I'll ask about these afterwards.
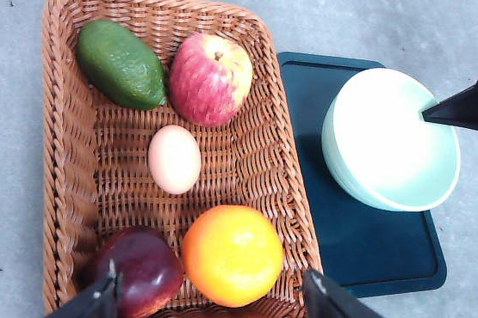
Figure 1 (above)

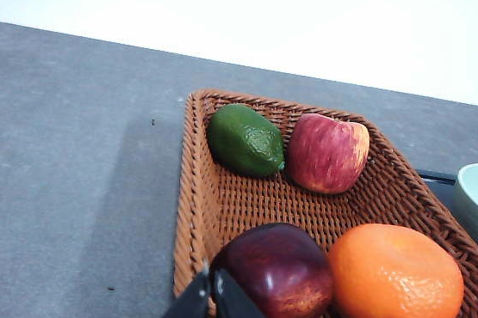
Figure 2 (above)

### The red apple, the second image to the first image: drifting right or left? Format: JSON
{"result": "left"}

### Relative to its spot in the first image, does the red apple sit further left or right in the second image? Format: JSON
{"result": "right"}

